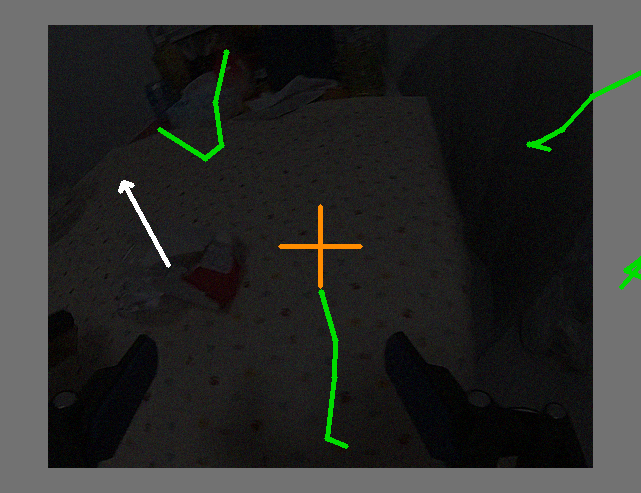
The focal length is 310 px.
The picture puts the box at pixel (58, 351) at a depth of 0.176 meters.
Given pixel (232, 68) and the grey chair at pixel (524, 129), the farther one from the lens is pixel (232, 68).
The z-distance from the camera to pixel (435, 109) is 0.577 meters.
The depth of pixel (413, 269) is 0.242 meters.
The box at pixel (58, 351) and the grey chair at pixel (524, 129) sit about 0.686 meters from each other.
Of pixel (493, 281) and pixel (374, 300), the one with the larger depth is pixel (493, 281).
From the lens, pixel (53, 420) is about 0.047 meters away.
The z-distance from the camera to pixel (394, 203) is 0.304 meters.
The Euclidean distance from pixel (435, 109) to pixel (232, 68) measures 0.446 meters.
